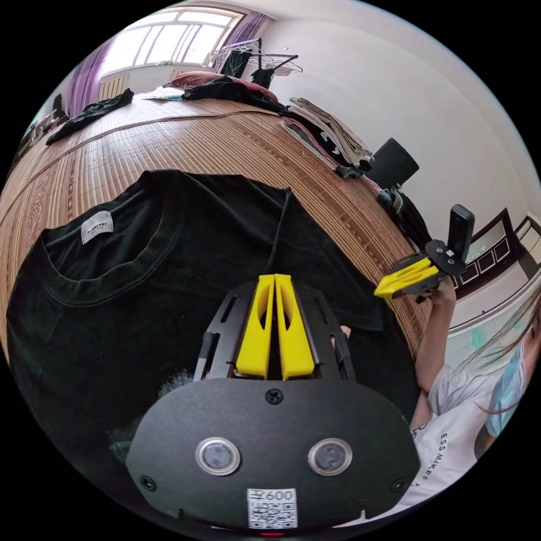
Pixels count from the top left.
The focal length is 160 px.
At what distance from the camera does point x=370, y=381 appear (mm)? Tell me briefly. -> The estimated depth of point x=370, y=381 from the camera is 230 mm.
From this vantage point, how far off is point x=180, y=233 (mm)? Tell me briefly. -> Relative to the camera, point x=180, y=233 sits at a depth of 191 mm.
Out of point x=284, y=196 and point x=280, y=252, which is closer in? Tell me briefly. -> Between point x=284, y=196 and point x=280, y=252, the one closer to the camera is point x=280, y=252.
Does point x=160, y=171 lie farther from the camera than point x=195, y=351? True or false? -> True.
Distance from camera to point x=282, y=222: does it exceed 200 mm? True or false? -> True.
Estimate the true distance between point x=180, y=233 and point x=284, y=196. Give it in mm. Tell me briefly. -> Measured point to point, point x=180, y=233 and point x=284, y=196 are 225 mm apart.
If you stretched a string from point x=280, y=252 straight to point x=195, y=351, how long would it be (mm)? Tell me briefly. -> The estimated distance from point x=195, y=351 to point x=280, y=252 is 184 mm.
